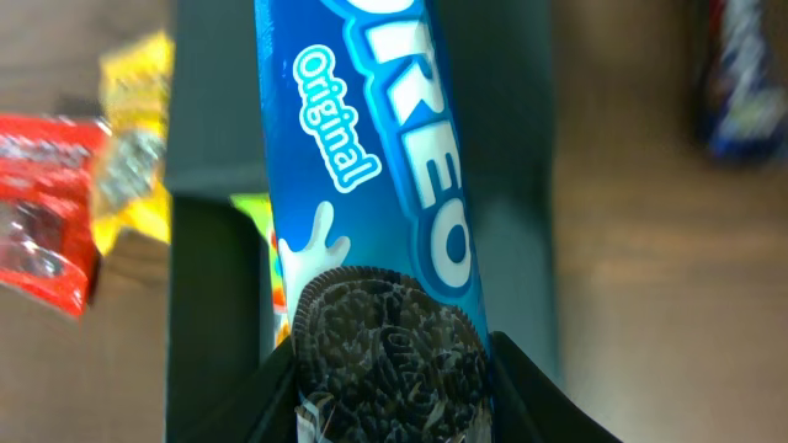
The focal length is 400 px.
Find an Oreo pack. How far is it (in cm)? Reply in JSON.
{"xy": [378, 254], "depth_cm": 7.2}
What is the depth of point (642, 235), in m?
0.207
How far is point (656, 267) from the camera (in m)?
0.204
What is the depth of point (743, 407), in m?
0.187
